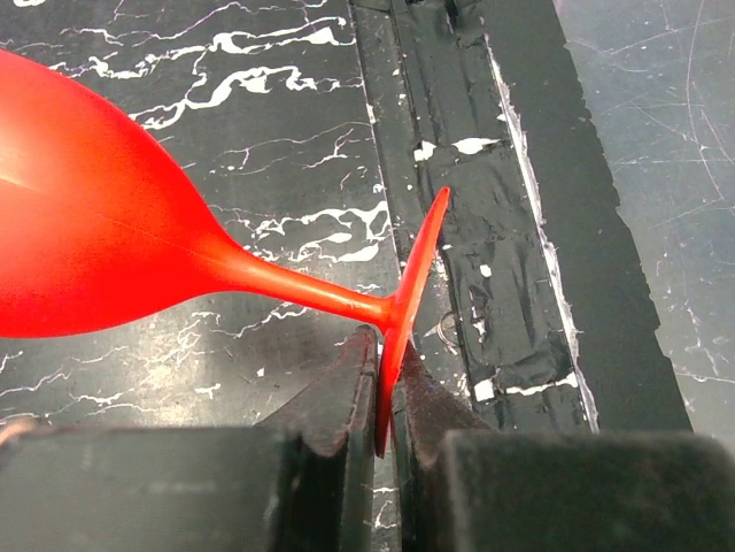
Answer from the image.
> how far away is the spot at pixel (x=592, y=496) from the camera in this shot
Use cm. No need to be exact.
3
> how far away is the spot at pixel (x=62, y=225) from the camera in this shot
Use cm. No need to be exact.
12
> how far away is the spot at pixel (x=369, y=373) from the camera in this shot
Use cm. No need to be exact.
11
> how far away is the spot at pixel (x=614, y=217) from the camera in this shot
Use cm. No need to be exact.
31
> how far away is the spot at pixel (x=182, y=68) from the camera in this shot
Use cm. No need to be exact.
39
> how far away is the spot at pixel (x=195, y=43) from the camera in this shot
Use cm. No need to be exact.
39
